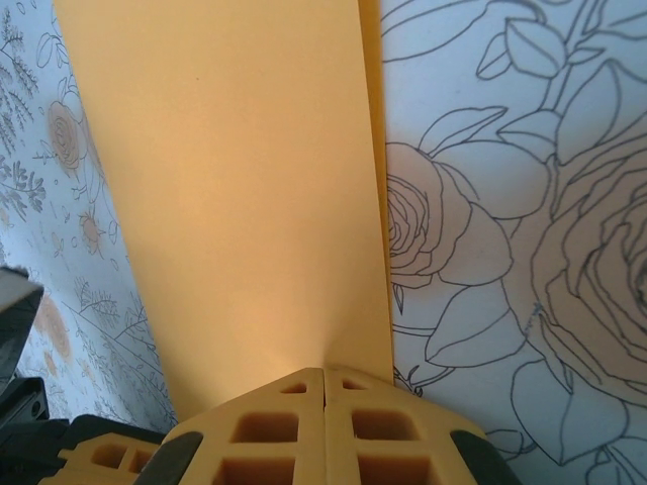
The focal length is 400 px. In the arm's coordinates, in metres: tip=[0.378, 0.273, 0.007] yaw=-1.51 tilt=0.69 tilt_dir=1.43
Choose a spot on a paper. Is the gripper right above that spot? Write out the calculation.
Paper: at (233, 182)
Where the gripper would land: (328, 385)
Gap right in the picture ≈ -0.028 m
Gap up in the picture ≈ 0.045 m
Picture right, in the arm's axes = (cos(yaw), sin(yaw)) = (cos(-1.51), sin(-1.51)) = (0.061, -0.998)
Picture up, in the arm's axes = (-sin(yaw), cos(yaw)) = (0.998, 0.061)
Move = gap right × picture right + gap up × picture up = -0.028 × (0.061, -0.998) + 0.045 × (0.998, 0.061) = (0.043, 0.031) m
New position = tip + move = (0.378, 0.273) + (0.043, 0.031) = (0.421, 0.304) m
Distance to move = √(0.043² + 0.031²) = 0.053 m
Lined up (within 0.02 m)? 0.053 ≥ 0.02, so no
